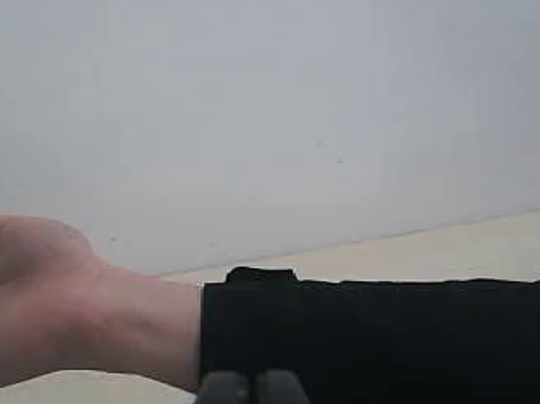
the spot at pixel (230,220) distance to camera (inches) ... 27.5
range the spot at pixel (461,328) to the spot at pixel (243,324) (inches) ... 3.3
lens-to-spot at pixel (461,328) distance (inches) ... 12.3
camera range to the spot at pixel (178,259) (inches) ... 28.0
